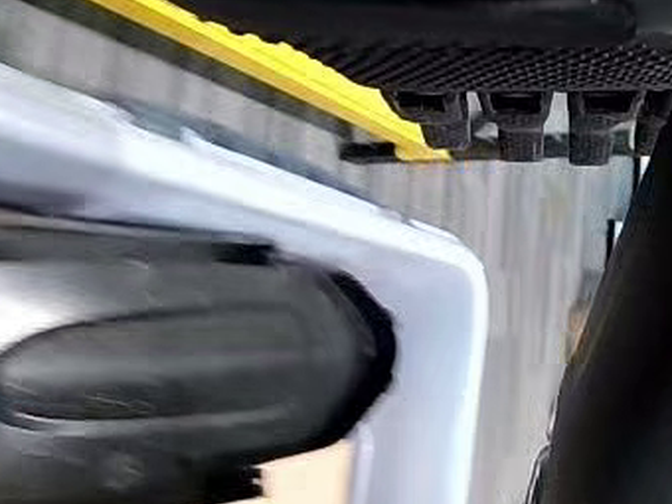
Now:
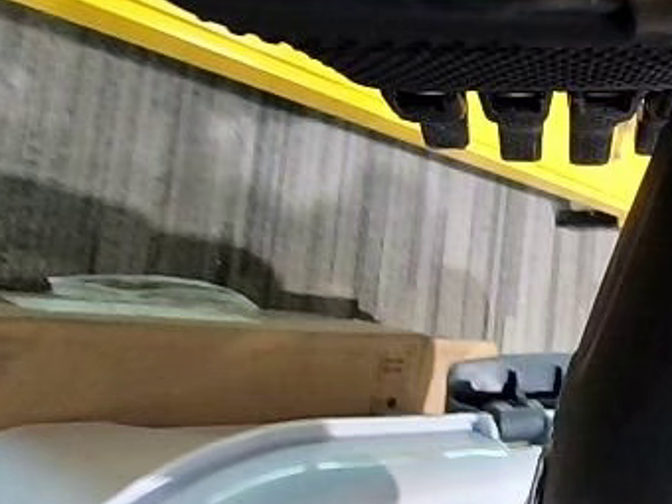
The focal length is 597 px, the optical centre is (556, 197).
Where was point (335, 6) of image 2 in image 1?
on the gripper
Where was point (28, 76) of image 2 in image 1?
out of view
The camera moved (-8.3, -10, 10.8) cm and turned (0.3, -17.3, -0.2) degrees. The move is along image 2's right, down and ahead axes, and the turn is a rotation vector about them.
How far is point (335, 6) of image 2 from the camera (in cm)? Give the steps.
Same point in image 1: it moves with the camera, so can't triangulate
Depth by eye ≈ 6.1 cm
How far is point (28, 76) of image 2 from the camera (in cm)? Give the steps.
Same point in image 1: out of view, so can't triangulate
Depth by eye ≈ 45.7 cm
